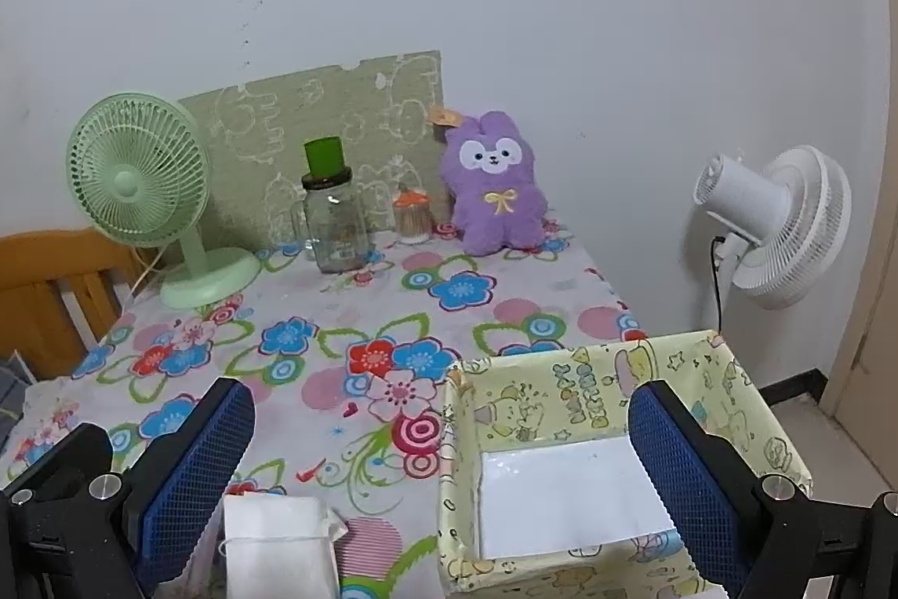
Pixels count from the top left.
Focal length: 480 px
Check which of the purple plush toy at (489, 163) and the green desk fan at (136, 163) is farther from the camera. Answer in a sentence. Between the purple plush toy at (489, 163) and the green desk fan at (136, 163), the greater distance from the camera belongs to the purple plush toy.
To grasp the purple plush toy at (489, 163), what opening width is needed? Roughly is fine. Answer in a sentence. Side to side, the width of the purple plush toy at (489, 163) is about 119 mm.
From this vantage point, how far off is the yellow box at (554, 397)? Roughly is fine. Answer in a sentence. The depth of the yellow box at (554, 397) is 317 mm.
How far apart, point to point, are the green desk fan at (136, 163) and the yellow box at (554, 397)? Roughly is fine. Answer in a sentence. distance from the green desk fan at (136, 163) to the yellow box at (554, 397) is roughly 532 mm
